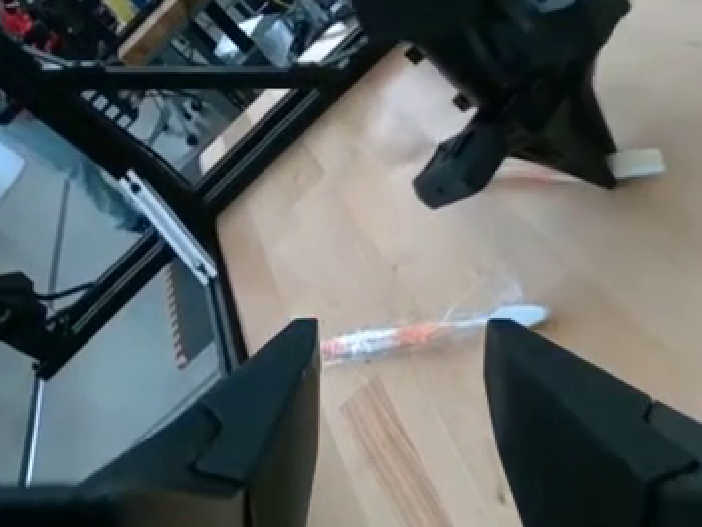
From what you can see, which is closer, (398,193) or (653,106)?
(653,106)

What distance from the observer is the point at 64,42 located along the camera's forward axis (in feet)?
6.485

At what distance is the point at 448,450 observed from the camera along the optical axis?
0.364 metres

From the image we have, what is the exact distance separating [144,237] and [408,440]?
495 mm

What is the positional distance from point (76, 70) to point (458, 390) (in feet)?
1.613

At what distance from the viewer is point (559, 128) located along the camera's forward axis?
0.357 meters

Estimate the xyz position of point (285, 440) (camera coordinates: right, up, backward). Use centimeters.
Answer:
(-0.7, -1.9, -7.2)

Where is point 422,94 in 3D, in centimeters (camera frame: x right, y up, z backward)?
(6.8, 16.0, -60.4)

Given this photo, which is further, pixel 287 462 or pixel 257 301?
pixel 257 301

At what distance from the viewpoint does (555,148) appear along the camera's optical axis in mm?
362

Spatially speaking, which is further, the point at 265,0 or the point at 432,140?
the point at 265,0

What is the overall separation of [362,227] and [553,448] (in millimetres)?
466

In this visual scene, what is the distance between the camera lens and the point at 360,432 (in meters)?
0.414

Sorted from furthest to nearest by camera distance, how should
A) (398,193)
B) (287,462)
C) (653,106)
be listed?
1. (398,193)
2. (653,106)
3. (287,462)

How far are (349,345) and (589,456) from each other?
0.400m

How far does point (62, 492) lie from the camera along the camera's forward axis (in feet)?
0.119

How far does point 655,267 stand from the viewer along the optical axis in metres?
0.344

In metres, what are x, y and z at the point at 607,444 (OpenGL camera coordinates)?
(0.027, -0.019, -0.068)

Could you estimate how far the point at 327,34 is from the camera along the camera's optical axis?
2.760 feet

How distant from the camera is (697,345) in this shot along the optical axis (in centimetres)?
30.7

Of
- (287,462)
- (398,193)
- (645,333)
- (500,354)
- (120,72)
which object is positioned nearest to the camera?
(287,462)

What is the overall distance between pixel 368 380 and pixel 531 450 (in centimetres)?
35.4

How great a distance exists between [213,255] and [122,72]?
0.208 m
